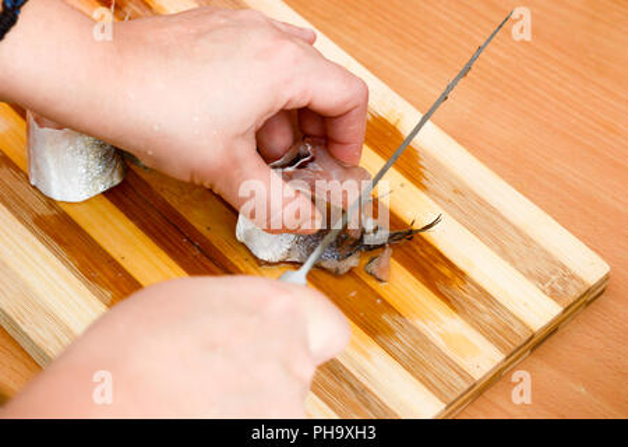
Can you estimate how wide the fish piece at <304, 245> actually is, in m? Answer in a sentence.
A grasp on the fish piece at <304, 245> requires a jaw opening of about 0.055 m.
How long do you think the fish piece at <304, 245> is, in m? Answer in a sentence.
The span of the fish piece at <304, 245> along its longest direction is 0.096 m.
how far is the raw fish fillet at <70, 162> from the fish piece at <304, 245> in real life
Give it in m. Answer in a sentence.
Taking depth into account, the fish piece at <304, 245> and the raw fish fillet at <70, 162> are 0.125 m apart.
